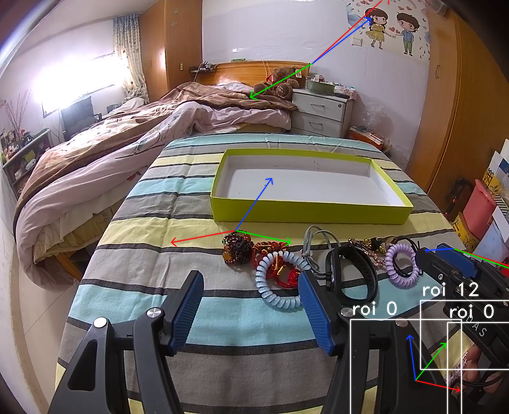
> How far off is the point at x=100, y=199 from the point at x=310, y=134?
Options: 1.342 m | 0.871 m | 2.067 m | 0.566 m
1.342 m
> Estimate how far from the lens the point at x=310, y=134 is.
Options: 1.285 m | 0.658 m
1.285 m
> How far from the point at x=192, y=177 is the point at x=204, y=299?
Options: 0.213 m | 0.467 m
0.213 m
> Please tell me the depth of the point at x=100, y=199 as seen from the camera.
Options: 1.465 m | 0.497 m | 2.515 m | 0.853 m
0.497 m
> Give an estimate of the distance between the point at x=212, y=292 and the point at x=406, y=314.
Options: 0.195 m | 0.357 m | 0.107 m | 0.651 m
0.195 m
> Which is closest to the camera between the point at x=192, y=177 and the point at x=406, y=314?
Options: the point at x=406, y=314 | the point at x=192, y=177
the point at x=406, y=314
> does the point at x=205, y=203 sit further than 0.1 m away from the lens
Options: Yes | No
Yes
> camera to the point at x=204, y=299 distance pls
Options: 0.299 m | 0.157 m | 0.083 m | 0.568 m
0.157 m
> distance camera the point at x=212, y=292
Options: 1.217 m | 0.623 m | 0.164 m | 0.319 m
0.164 m
